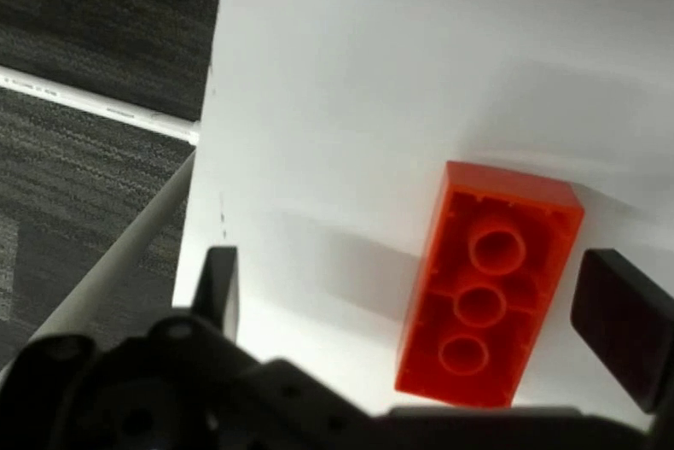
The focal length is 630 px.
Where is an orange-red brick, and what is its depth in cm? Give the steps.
Position in the image: (484, 300)
Endpoints: (420, 271), (549, 305)
Apparent size = √((549 - 420)² + (305 - 271)²) = 133 px
True size ≈ 3.4 cm
Distance from the camera = focal length × true size / apparent size = 630 × 3.4 / 133 = 16.1 cm
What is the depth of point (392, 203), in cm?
19.0
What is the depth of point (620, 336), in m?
0.140
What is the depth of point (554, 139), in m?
0.171
